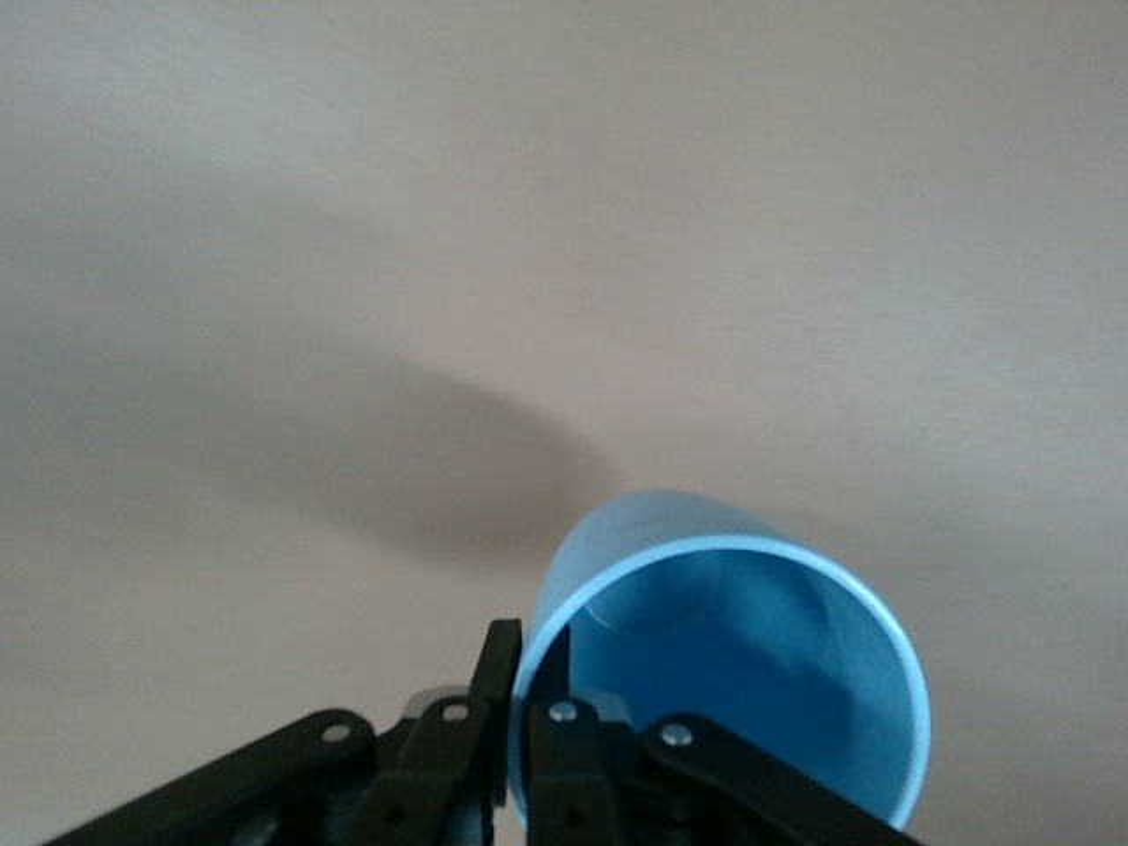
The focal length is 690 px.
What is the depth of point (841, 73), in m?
0.246
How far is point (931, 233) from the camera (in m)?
0.257
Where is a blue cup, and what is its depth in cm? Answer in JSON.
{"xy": [695, 608], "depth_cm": 22.2}
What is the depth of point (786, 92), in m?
0.247
